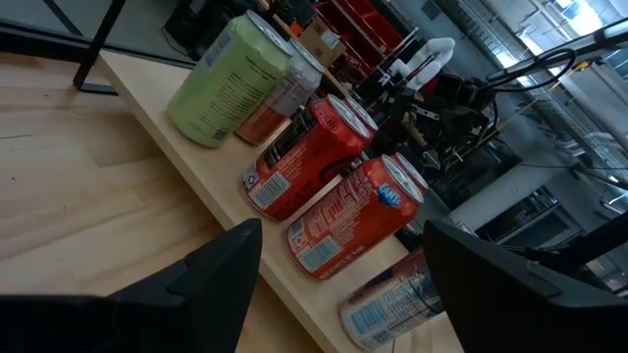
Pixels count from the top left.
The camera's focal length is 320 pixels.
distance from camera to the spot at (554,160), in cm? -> The camera is 404.9 cm from the spot at (554,160).
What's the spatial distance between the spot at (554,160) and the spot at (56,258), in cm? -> Just about 504.3 cm.
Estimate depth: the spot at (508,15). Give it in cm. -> I'd say 362.8 cm.
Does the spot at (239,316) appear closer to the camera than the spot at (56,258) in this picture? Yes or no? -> yes
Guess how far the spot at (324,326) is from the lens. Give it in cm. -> 26.5 cm from the camera.
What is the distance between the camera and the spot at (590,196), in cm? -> Close to 401.4 cm.
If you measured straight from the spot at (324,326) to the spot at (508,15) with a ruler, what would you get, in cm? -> Looks like 450.8 cm.
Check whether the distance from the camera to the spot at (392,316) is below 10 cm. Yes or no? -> no
